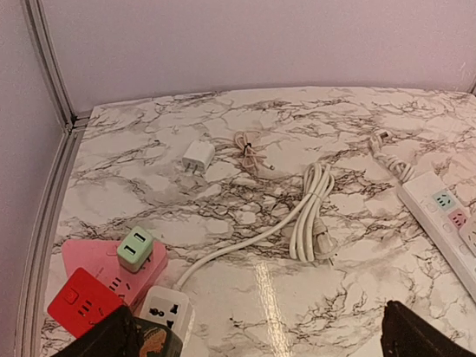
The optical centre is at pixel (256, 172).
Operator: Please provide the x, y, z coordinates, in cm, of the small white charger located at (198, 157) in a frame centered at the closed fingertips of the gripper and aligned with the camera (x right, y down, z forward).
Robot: (-9.3, -7.6, 35.9)
